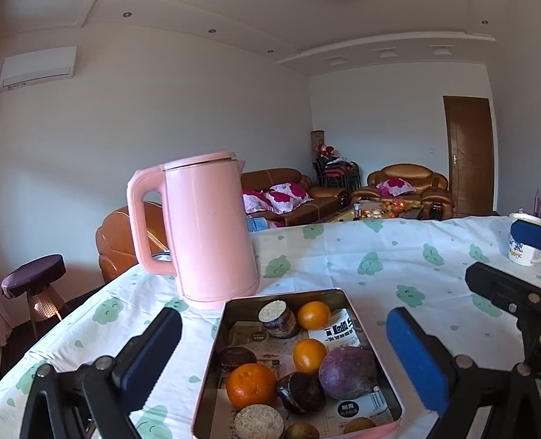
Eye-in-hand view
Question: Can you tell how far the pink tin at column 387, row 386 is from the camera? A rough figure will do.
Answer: 6 inches

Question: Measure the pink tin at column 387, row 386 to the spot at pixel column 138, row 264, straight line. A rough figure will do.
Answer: 20 inches

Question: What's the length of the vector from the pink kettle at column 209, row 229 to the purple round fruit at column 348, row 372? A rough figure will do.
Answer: 10 inches

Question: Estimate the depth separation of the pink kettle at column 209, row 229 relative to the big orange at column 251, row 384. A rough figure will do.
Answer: 7 inches

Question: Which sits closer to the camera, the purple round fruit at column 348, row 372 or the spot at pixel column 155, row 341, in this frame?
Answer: The spot at pixel column 155, row 341

